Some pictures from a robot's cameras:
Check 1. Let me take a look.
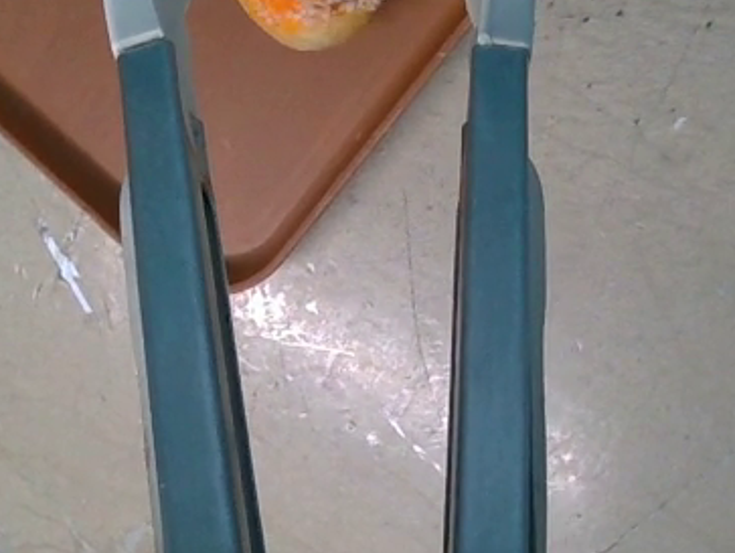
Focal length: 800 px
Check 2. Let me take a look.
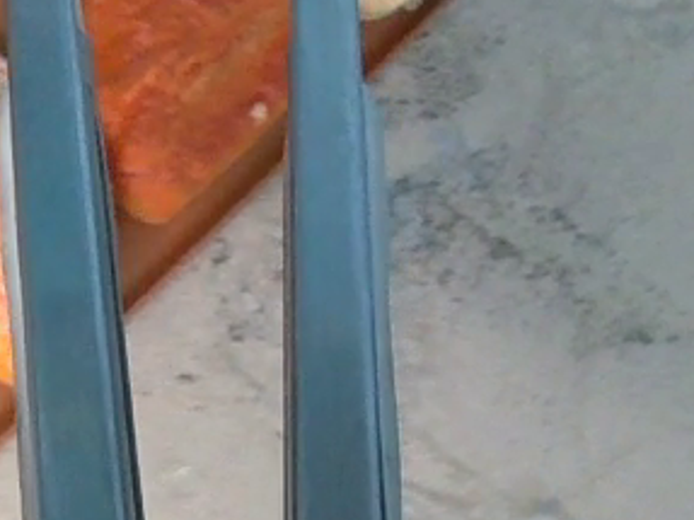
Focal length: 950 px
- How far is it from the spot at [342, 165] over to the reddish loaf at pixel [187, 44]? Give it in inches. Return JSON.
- {"answer_in": 9.3}
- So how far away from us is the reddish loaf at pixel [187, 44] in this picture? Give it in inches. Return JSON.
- {"answer_in": 12.3}
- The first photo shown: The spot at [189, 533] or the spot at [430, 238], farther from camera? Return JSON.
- {"answer": "spot at [430, 238]"}
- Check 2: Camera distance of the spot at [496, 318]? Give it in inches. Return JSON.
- {"answer_in": 16.2}
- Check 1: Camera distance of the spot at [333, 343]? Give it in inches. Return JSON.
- {"answer_in": 10.2}
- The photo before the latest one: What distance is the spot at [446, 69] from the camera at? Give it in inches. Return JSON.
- {"answer_in": 8.8}
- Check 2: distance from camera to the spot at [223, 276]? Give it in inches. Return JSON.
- {"answer_in": 14.0}
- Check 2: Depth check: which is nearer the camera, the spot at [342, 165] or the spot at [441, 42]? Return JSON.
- {"answer": "spot at [342, 165]"}
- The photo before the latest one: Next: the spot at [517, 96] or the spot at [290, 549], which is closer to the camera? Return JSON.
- {"answer": "spot at [517, 96]"}
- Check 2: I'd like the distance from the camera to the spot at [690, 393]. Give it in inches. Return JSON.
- {"answer_in": 18.1}
